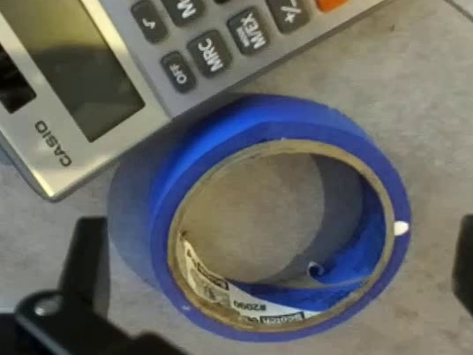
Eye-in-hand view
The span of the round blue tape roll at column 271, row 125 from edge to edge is 3.5 inches.
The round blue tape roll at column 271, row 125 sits 8.2 inches from the camera.
